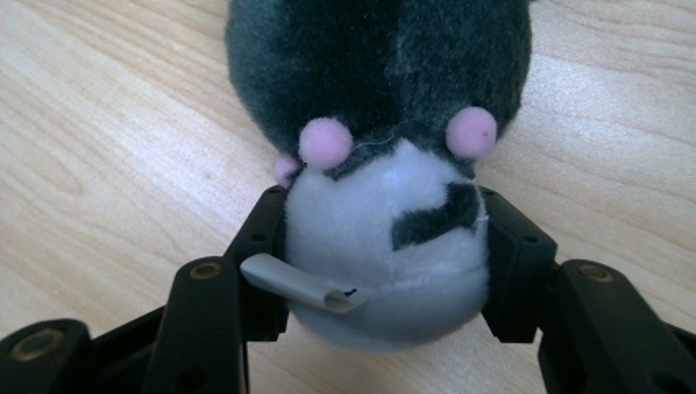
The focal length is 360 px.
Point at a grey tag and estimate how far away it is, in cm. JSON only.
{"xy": [299, 284], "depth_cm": 6.9}
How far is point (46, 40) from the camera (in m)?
0.125
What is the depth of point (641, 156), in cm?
11.0
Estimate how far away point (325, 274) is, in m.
0.075
